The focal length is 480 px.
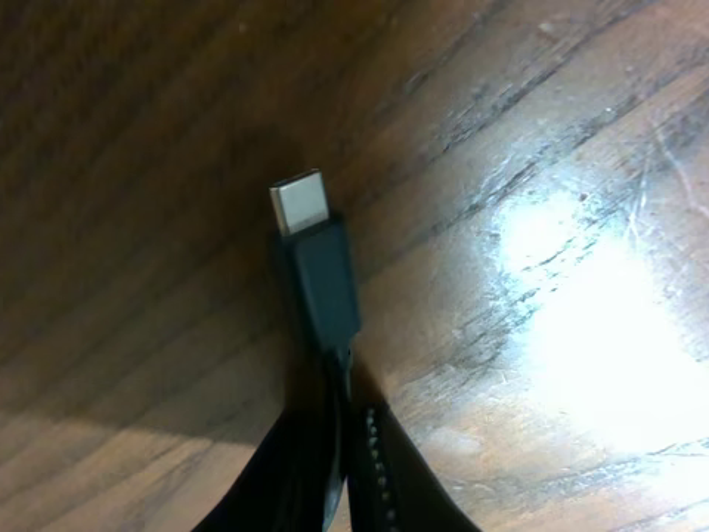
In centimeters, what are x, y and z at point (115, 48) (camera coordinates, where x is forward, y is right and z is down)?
(6.2, -3.2, -2.9)

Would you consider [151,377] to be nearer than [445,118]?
No

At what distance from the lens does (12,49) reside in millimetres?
62

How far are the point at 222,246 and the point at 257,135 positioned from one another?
0.74 inches

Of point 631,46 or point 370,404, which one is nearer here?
point 631,46

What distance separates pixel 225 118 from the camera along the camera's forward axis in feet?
0.218

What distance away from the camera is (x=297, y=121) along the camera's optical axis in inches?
2.63

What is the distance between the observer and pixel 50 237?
7.4 cm

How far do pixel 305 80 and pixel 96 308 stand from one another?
52mm

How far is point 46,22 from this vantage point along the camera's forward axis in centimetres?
6.0

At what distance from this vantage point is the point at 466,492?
10.4cm

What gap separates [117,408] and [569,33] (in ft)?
0.322

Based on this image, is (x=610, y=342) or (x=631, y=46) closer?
(x=631, y=46)

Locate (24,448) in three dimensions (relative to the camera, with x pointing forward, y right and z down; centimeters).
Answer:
(9.7, -6.9, 3.8)

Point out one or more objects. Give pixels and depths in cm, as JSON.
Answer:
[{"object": "black plug", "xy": [310, 253], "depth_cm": 6.9}, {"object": "bright white glare", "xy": [600, 325], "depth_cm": 8.4}]

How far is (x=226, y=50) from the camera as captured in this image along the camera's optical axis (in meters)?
0.062

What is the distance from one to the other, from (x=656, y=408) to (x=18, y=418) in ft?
0.410

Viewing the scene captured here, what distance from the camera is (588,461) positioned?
100 millimetres
